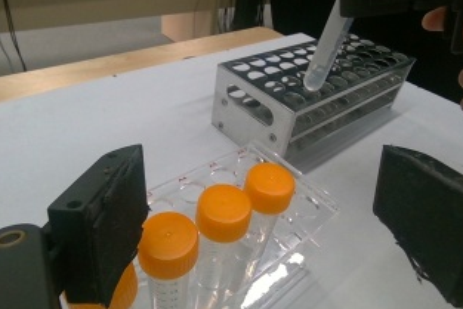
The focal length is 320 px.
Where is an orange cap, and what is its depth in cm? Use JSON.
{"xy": [269, 187], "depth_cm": 13.0}
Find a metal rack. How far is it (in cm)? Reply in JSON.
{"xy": [269, 111], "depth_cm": 30.5}
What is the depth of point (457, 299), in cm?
7.0
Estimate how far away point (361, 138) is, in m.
0.384
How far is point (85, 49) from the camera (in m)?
2.044
